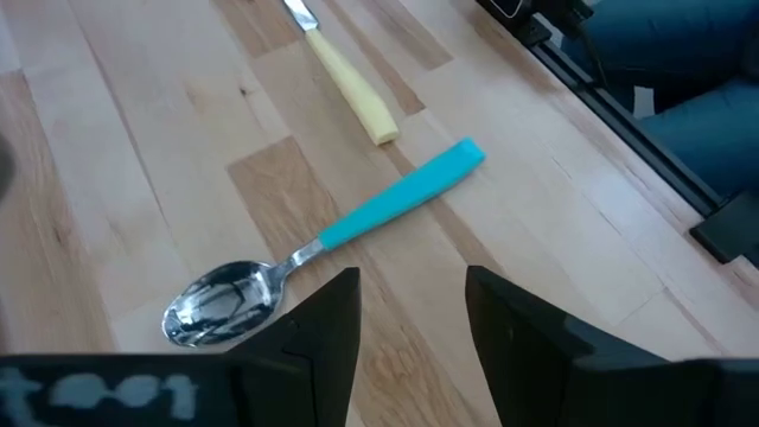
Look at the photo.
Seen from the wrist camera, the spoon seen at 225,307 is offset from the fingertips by 9 cm to the left.
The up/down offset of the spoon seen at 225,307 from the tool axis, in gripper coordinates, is 5 cm down.
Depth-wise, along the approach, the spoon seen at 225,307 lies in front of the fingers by 6 cm.
